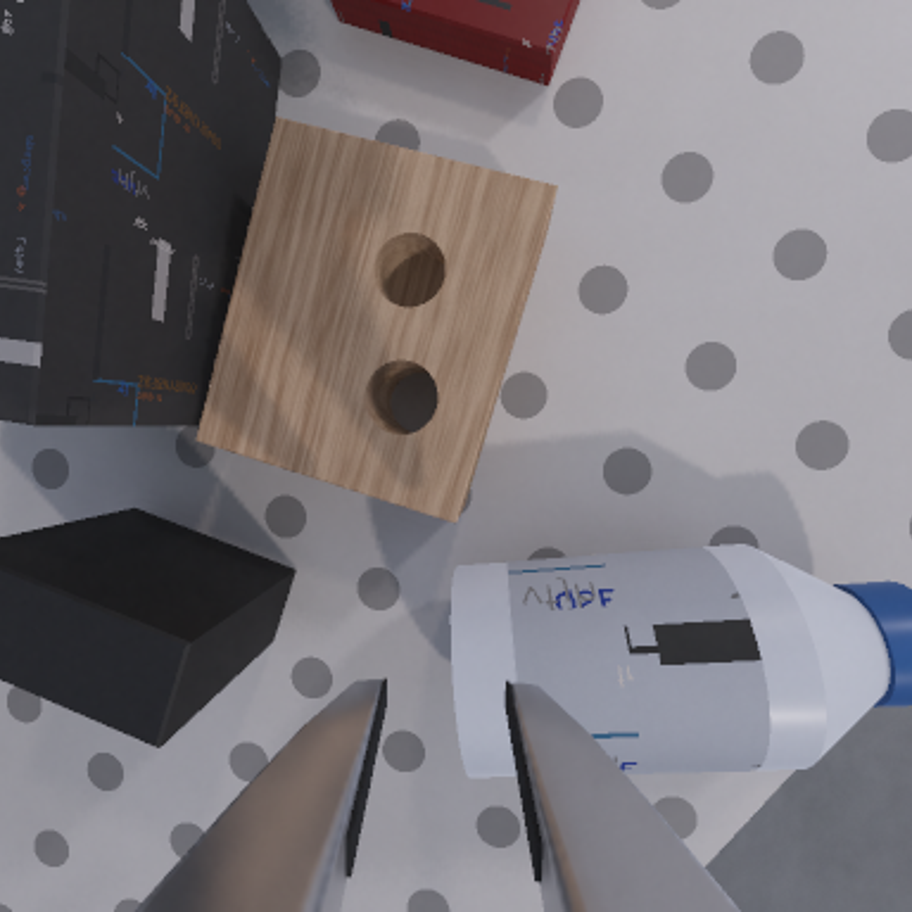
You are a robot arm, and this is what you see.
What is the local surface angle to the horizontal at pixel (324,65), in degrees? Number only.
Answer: 0
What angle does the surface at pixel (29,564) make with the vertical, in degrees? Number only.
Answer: 2
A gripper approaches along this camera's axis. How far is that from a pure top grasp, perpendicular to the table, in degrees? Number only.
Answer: 6
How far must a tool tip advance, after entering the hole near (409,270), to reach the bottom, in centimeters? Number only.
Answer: 1.8
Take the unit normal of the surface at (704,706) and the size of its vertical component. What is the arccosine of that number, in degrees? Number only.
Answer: 1
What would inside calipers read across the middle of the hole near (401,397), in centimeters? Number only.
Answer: 2.0
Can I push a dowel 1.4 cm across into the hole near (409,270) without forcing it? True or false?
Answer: true
